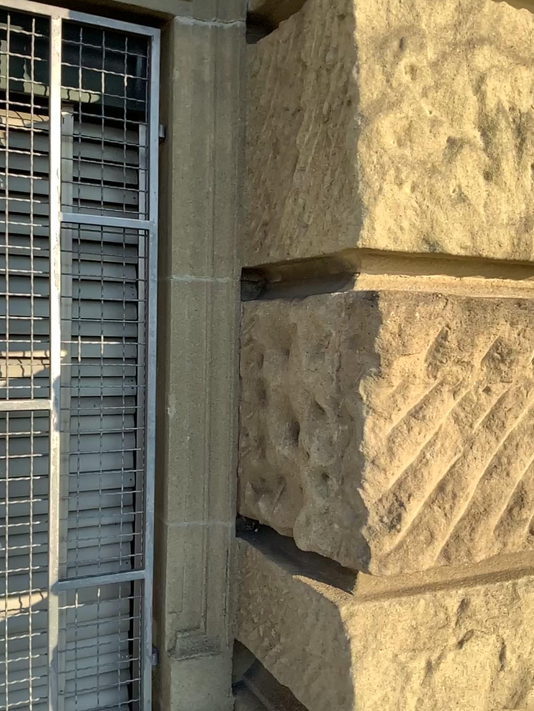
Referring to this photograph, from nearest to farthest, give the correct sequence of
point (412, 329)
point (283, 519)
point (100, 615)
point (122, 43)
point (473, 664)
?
point (412, 329) < point (473, 664) < point (283, 519) < point (122, 43) < point (100, 615)

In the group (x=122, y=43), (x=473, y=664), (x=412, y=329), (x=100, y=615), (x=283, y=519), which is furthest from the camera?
(x=100, y=615)

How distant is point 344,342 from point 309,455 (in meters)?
0.22

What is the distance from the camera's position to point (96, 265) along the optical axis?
1429 millimetres

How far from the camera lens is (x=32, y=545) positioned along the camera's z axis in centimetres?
142

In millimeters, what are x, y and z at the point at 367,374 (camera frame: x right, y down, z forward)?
(155, 30, 1060)

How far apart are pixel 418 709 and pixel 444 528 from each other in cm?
29

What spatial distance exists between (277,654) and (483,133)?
39.8 inches

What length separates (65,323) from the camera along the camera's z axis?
1.35 metres

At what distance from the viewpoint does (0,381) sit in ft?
4.48

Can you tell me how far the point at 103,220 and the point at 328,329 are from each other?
23.7 inches

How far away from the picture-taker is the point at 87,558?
58.1 inches

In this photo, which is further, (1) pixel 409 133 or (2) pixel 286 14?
(2) pixel 286 14

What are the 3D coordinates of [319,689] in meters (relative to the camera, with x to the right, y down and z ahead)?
(0.08, 0.54, 1.10)

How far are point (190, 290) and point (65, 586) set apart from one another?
691mm

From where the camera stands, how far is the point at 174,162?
140 cm

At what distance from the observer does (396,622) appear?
43.0 inches

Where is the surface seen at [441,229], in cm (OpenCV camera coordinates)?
(28, -20, 110)

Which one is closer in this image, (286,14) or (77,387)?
(286,14)

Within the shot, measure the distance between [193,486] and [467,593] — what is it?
573mm

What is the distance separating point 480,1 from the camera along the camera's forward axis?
3.78 feet

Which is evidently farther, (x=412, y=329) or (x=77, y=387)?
(x=77, y=387)

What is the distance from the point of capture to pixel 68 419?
139 cm
